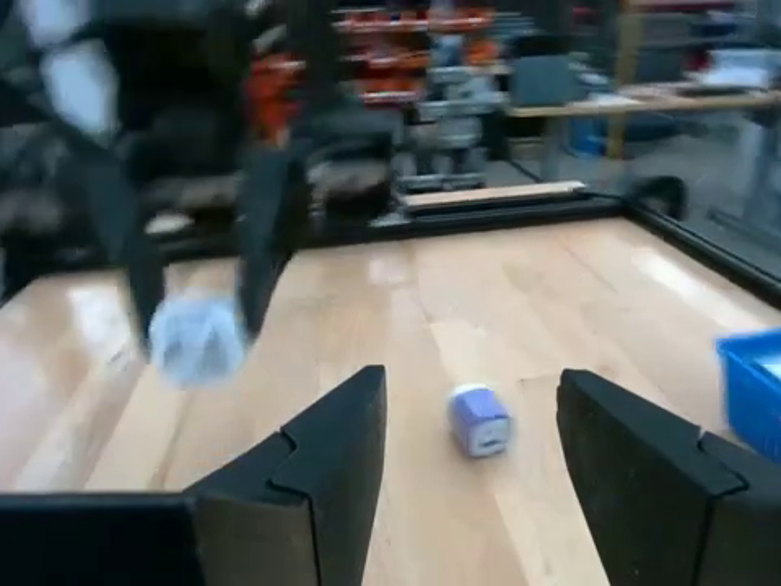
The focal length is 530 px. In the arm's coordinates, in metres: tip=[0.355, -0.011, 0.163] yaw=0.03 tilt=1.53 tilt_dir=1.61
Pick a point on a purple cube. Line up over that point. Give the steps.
Purple cube: at (477, 419)
Spot straight below the gripper: below the picture
Offset right in the picture ≈ 0.013 m
Offset up in the picture ≈ 0.162 m
Picture right, in the arm's axes = (cos(yaw), sin(yaw)) = (cos(0.03), sin(0.03)) = (1.000, 0.030)
Picture up, in the arm's axes = (-sin(yaw), cos(yaw)) = (-0.030, 1.000)
Move = offset right × picture right + offset up × picture up = 0.013 × (1.000, 0.030) + 0.162 × (-0.030, 1.000) = (0.008, 0.162) m
Goal = tip + move = (0.355, -0.011) + (0.008, 0.162) = (0.363, 0.151) m
Distance to move = √(0.008² + 0.162²) = 0.162 m
Lined up already (within 0.02 m)? 0.162 ≥ 0.02, so no
